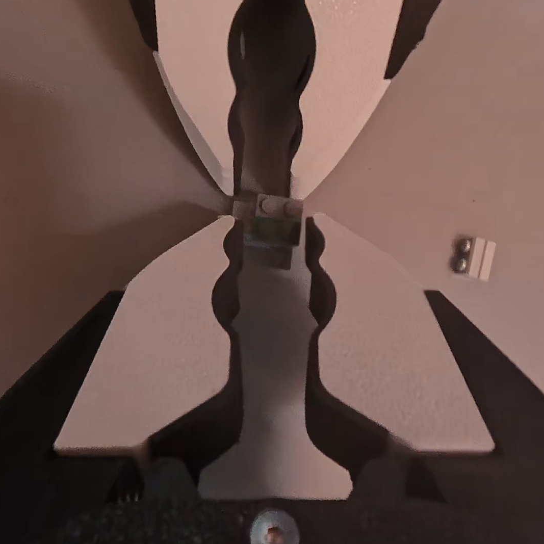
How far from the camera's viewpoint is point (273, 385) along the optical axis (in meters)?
0.164

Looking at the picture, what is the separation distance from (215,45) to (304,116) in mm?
33

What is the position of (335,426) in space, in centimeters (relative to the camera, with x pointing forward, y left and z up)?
(7.2, -1.1, -2.6)

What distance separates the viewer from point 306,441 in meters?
0.164

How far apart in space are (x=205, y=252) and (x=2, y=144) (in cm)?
10.7

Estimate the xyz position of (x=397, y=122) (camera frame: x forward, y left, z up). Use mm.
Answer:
(170, -54, 64)

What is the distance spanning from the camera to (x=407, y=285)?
9.6 centimetres

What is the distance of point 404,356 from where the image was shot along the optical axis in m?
0.079

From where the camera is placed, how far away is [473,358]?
7.8cm

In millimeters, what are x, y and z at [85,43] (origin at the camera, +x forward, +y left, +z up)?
(158, 74, 92)

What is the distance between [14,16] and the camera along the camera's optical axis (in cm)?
15.5

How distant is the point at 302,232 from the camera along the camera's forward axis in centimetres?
16.3

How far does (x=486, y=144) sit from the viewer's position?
0.174m

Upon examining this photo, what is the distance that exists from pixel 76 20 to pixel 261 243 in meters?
0.118

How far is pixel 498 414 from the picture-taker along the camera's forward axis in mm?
69
